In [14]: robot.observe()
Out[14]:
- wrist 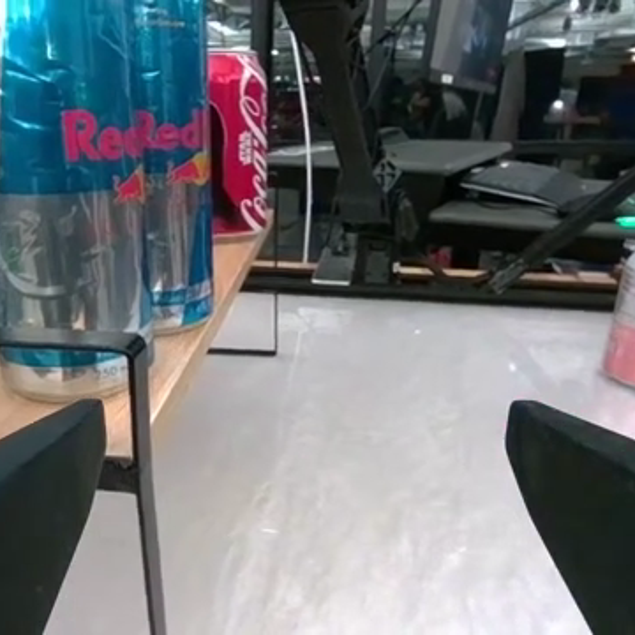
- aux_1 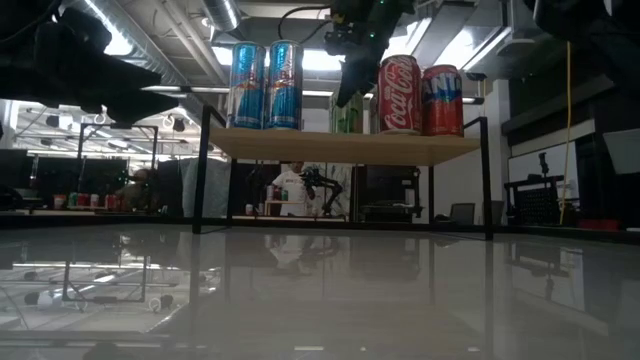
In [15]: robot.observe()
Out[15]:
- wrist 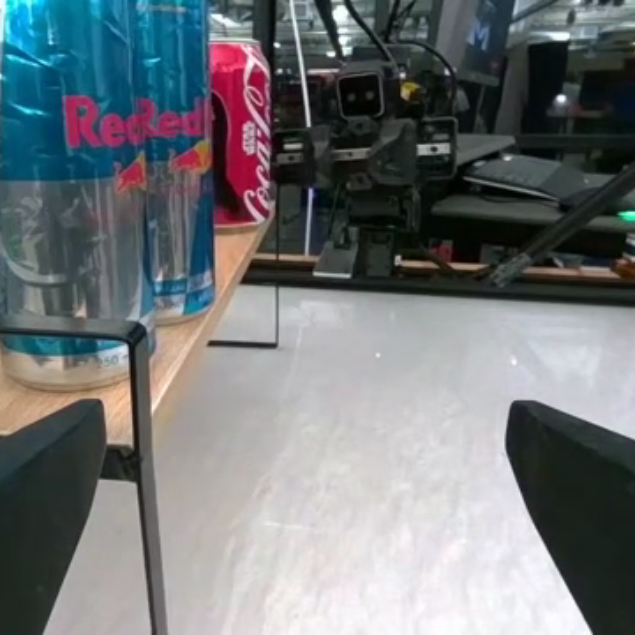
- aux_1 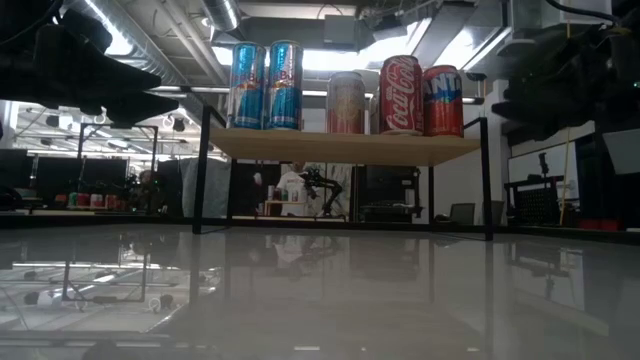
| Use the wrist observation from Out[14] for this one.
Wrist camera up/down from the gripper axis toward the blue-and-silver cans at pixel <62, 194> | up |
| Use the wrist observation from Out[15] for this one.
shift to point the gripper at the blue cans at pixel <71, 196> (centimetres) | left by 5.9, up by 3.5 |
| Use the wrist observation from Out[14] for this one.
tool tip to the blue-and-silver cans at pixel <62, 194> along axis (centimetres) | 6.1 |
